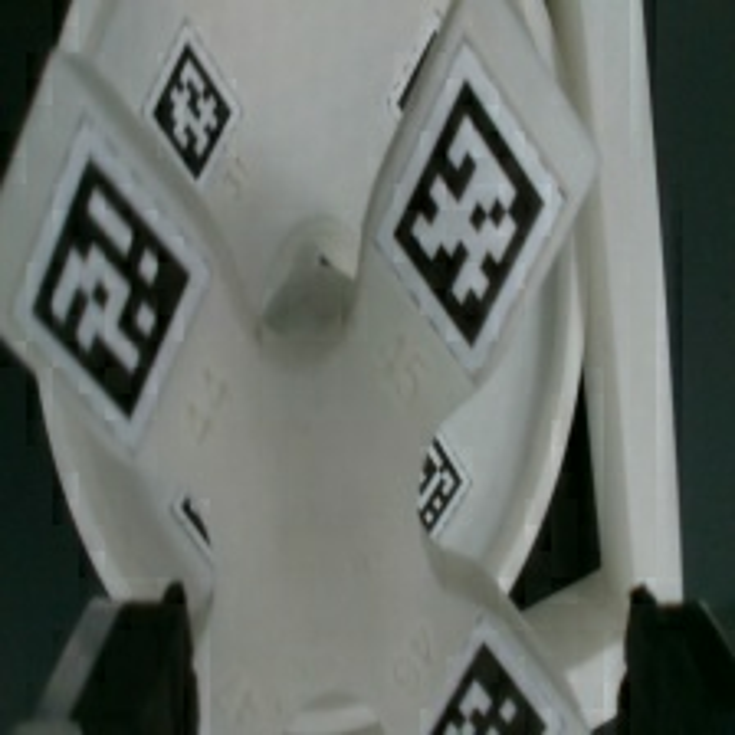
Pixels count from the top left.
Operator: I want to know how far pixel x=543, y=300 is from the camera. Roughly is fine.
Robot: 21cm
Operator: How far from the camera would you say pixel x=457, y=333 is? Roughly is fine.
Robot: 10cm
Operator: Checking: how far is pixel x=588, y=628 from my camera right now? Roughly is fine.
Robot: 23cm
Operator: How far is pixel x=83, y=77 located from pixel x=457, y=333? Roughly is fine.
Robot: 7cm
Operator: Depth estimate for pixel x=251, y=47, please. Roughly is fine.
Robot: 19cm
Operator: Depth check: which is nearer the camera, pixel x=716, y=569 or pixel x=83, y=77?
Robot: Pixel x=83, y=77
